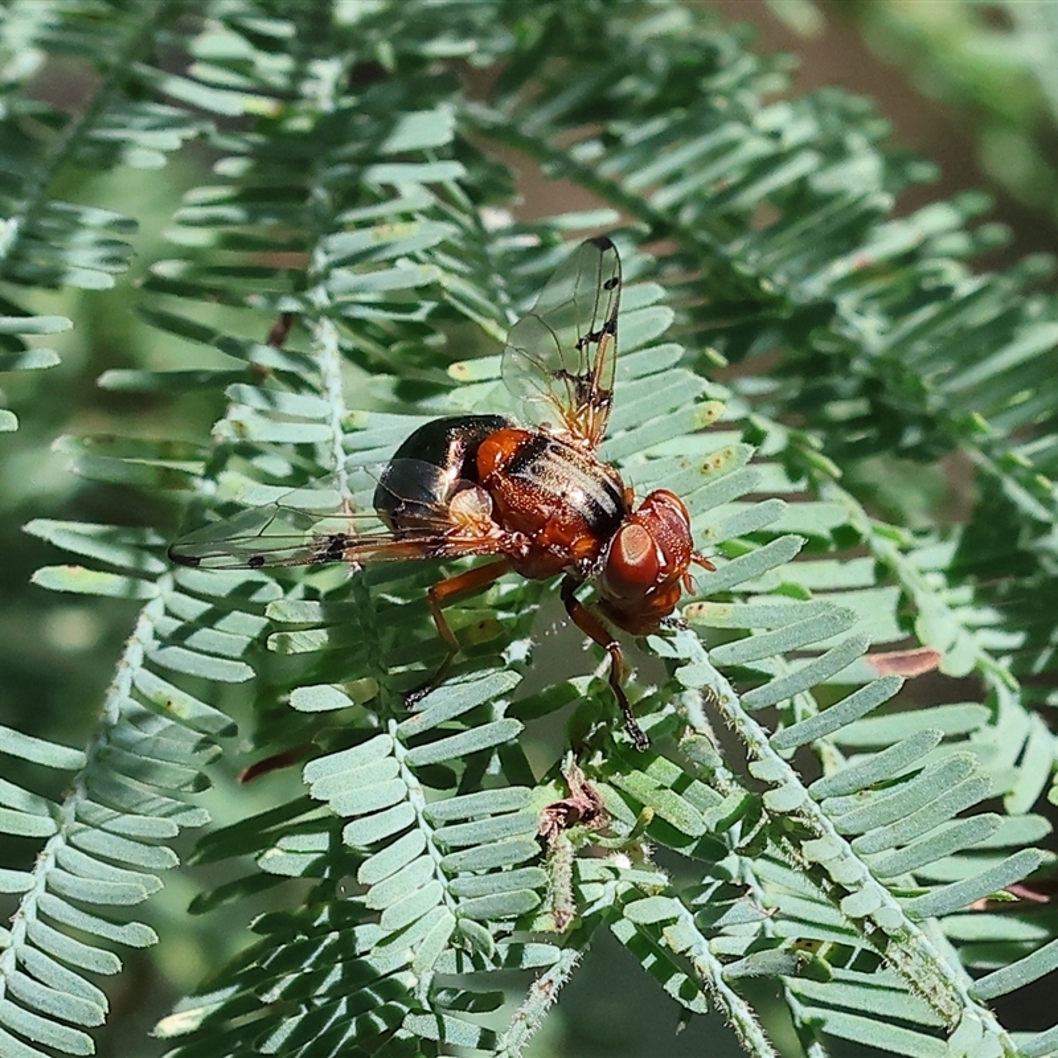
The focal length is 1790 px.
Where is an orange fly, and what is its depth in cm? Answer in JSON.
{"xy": [511, 487], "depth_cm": 6.0}
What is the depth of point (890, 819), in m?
0.049
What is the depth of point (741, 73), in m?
0.073
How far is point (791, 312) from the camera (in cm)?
6.6
